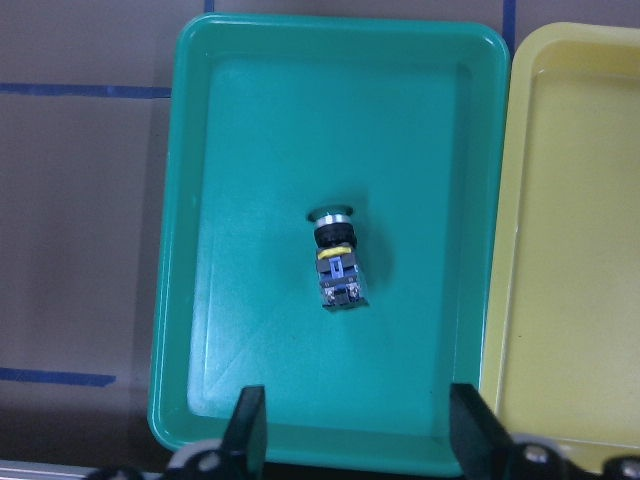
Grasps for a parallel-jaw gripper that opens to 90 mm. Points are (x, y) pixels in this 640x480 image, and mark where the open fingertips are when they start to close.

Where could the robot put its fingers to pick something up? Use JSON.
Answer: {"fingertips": [[303, 261], [371, 251]]}

